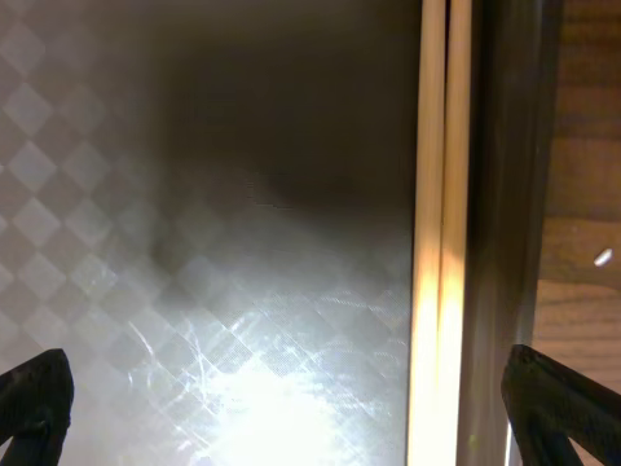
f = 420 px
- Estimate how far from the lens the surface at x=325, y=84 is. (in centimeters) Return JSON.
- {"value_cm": 13}
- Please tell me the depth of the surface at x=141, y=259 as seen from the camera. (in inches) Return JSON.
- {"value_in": 5}
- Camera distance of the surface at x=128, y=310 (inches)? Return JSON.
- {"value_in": 5}
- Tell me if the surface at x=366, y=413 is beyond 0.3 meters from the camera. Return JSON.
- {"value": false}
